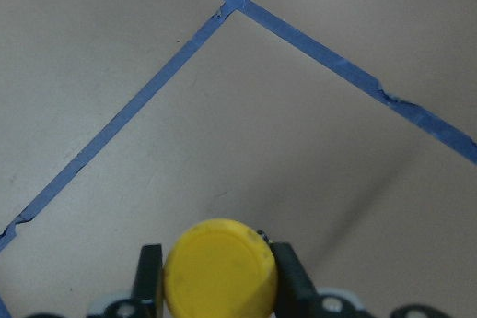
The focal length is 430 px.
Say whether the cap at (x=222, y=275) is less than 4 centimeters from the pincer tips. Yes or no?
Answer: yes
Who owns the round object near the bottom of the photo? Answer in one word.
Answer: Unknown
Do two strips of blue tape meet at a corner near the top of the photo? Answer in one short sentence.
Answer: Yes, two strips of blue tape meet at a corner near the top.
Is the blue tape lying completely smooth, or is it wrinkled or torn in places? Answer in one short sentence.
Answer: The blue tape is wrinkled or torn in places.
